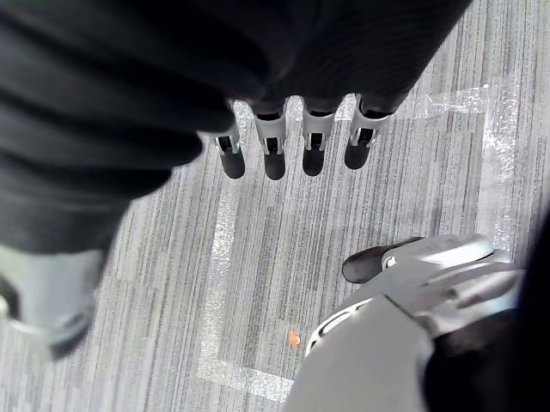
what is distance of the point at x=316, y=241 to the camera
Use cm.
About 59.5 cm.

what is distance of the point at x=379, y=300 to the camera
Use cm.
About 14.9 cm.

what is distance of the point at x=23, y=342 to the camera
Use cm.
About 84.5 cm.

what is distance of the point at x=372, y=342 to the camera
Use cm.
About 12.6 cm.

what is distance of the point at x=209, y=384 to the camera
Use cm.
About 63.9 cm.

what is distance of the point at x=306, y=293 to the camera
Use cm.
About 59.0 cm.

